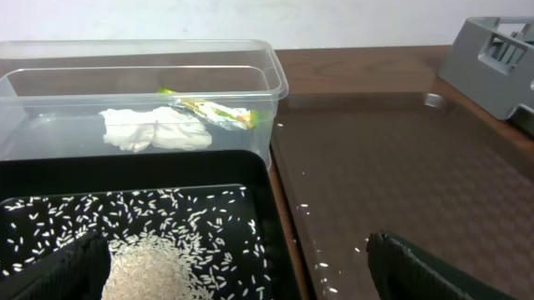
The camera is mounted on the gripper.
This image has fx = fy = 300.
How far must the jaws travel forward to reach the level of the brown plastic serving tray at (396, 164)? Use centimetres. 23.6
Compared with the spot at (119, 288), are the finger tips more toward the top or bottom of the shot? top
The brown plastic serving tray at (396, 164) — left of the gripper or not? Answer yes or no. no
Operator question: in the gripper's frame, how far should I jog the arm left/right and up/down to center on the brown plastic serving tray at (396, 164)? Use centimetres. 18.6 right, then 11.0 down
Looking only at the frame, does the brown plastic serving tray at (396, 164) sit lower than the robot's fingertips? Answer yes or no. no
